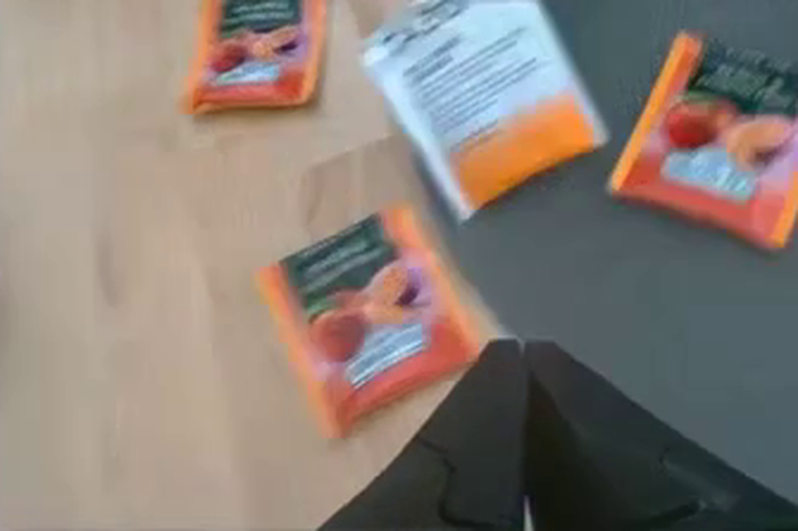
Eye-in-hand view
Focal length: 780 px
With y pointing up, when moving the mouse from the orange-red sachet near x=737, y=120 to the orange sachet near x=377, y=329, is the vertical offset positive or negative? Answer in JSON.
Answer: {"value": "negative"}
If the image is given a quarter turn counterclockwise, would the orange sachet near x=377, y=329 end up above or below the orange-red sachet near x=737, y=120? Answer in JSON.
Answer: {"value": "below"}
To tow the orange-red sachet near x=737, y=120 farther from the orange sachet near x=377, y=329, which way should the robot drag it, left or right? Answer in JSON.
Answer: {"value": "right"}
